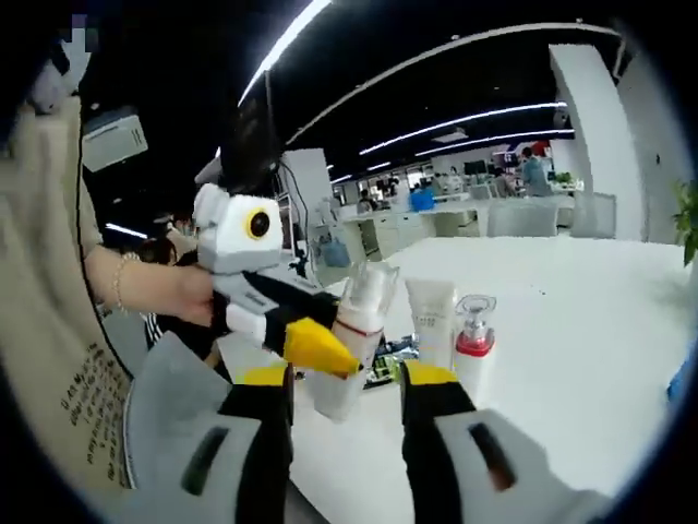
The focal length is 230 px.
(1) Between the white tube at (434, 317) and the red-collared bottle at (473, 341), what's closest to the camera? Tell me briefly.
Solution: Should be the red-collared bottle.
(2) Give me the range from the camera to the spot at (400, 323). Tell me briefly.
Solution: I'd say 0.50 metres.
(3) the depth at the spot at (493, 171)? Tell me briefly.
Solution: That's 3.98 metres.
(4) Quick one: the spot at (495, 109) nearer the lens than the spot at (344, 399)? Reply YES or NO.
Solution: NO
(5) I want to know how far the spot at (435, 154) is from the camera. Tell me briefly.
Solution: It's about 5.18 metres away.
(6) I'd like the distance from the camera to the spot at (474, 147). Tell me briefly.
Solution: Depth: 4.63 metres.
